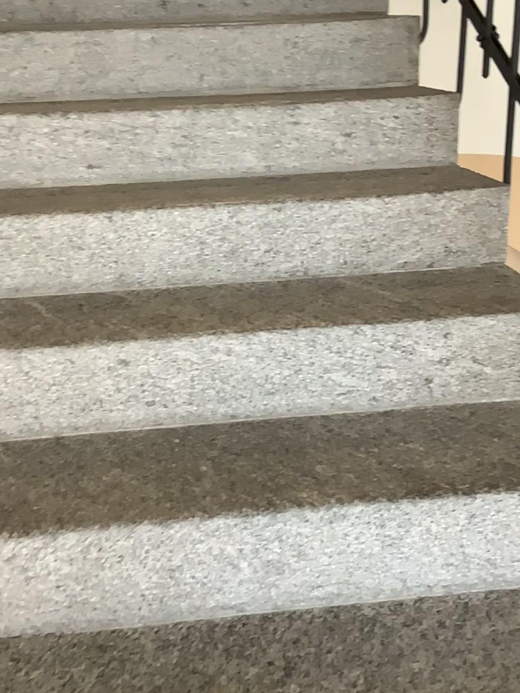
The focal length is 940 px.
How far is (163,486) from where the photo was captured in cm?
135

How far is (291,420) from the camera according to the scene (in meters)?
1.56

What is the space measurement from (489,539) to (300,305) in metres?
0.53

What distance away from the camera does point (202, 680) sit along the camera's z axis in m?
1.21

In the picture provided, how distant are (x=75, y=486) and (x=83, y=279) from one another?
1.64ft

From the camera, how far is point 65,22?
7.64 ft

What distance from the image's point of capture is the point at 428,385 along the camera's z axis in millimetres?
1568

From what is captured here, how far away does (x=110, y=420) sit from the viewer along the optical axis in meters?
1.51

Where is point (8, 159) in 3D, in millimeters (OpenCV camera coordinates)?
(-522, -387, 1923)

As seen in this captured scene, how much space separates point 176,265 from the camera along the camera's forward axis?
174 centimetres

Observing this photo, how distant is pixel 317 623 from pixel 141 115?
1283 mm

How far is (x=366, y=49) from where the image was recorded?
7.40ft

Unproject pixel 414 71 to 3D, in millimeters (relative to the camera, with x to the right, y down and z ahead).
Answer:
(380, -675, 2279)

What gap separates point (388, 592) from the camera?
1.34 m

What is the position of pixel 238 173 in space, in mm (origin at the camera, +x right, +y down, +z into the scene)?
(-46, -365, 1961)

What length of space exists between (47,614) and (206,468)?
31 cm

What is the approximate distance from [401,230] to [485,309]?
0.94 feet
